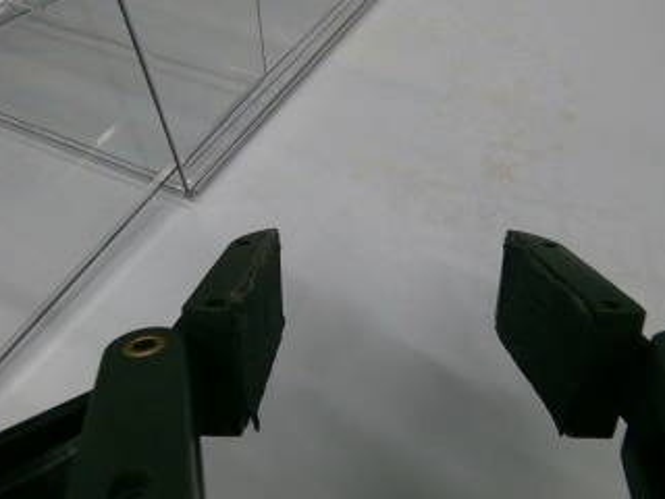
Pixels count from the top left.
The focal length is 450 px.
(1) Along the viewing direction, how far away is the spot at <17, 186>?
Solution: 160 millimetres
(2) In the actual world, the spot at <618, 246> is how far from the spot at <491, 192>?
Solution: 45 millimetres
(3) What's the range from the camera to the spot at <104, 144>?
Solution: 173 millimetres
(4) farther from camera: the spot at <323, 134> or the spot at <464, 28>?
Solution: the spot at <464, 28>
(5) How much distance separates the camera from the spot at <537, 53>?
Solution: 216 millimetres
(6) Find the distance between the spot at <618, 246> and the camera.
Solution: 146 millimetres
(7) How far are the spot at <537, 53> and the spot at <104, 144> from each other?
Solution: 199 millimetres
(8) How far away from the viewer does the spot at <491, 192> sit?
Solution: 160 millimetres
